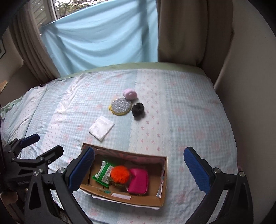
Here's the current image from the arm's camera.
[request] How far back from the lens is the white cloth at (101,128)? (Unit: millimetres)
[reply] Around 495 millimetres.
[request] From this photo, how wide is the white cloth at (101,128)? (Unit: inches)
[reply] The white cloth at (101,128): about 4.5 inches.
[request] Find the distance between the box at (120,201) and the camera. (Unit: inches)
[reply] Close to 9.5 inches.
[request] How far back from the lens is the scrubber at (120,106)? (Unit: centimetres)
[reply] Roughly 53.8 centimetres.
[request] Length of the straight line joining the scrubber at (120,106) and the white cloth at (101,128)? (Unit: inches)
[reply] About 5.9 inches.
